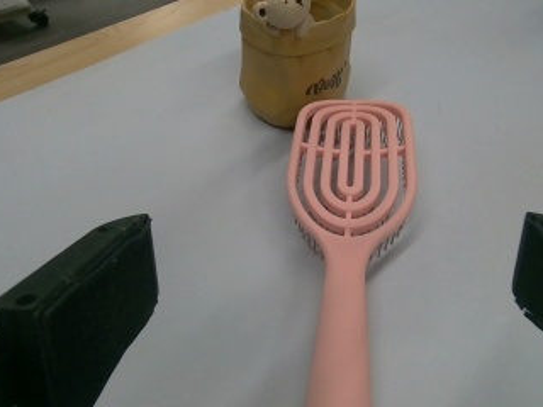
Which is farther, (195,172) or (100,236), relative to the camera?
(195,172)

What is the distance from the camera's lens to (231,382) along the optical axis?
0.586 ft

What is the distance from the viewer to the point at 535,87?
0.973 ft

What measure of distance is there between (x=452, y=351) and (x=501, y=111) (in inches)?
8.02

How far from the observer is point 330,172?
212 mm

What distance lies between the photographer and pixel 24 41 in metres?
1.597

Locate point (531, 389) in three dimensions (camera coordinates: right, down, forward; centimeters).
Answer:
(12.4, 8.9, 16.6)

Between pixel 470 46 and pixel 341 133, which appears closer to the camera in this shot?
pixel 341 133

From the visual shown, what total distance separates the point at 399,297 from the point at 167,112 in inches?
8.75

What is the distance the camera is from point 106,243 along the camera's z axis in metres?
0.076

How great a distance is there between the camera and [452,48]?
0.337 metres

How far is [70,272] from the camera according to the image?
67 mm

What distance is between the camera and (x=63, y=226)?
24.0cm

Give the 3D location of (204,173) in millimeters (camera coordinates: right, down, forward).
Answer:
(-46, -21, 259)

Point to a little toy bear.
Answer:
(279, 16)

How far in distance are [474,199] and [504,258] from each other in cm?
4.4

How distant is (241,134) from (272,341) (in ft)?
0.509

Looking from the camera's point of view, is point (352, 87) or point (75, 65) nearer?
point (352, 87)

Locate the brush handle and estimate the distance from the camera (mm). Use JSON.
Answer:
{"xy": [343, 338], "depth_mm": 160}
